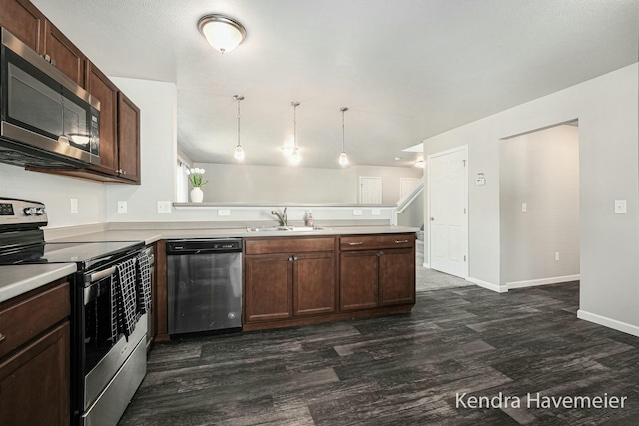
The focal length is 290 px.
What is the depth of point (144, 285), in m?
1.777
